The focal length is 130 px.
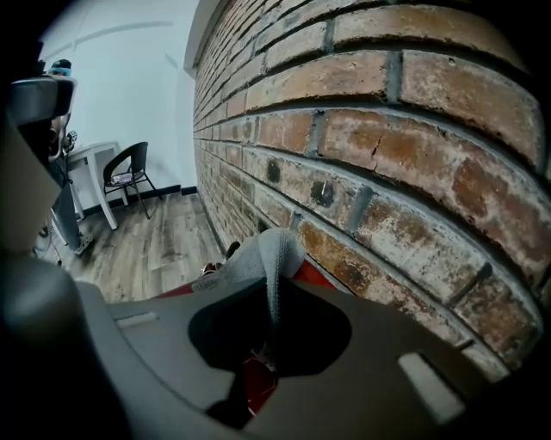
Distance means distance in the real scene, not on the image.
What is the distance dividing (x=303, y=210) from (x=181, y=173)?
1.661m

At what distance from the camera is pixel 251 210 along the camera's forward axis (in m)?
0.276

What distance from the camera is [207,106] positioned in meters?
0.448

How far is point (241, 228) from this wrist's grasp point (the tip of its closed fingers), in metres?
0.275

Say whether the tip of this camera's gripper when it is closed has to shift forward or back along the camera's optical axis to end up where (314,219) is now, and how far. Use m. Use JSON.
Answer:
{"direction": "forward", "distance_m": 0.038}

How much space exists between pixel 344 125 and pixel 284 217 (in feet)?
0.446

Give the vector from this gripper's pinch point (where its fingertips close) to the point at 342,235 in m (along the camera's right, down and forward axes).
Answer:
(0.072, -0.033, 0.014)

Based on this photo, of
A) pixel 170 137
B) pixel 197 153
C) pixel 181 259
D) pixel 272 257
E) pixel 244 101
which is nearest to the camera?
pixel 272 257

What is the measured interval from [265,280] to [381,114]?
0.505 ft

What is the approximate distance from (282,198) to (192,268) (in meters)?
0.757

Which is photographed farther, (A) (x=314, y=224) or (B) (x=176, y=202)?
(B) (x=176, y=202)

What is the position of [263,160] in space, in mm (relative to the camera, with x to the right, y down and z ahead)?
(-22, -89, 199)

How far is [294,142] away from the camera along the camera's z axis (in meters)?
0.139

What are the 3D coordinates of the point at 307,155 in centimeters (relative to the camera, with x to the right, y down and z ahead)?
(3.3, -6.5, 13.1)

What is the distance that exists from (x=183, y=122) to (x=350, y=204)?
5.485 feet

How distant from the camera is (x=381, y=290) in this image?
0.093 metres

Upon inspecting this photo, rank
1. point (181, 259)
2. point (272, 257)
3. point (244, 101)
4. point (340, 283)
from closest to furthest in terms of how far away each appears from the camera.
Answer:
point (272, 257)
point (340, 283)
point (244, 101)
point (181, 259)

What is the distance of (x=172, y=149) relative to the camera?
1092 millimetres

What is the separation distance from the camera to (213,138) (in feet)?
1.425

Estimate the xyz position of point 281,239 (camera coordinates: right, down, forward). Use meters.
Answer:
(0.004, 0.020, 0.109)

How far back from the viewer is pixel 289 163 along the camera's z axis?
0.508 ft

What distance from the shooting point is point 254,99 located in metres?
0.176

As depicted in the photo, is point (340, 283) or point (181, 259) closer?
point (340, 283)

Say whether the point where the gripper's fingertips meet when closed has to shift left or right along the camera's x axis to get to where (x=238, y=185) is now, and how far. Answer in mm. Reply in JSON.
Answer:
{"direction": "left", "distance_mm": 88}

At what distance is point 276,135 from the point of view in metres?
0.160

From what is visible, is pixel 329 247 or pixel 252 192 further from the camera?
pixel 252 192

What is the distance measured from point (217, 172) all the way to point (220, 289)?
481 millimetres
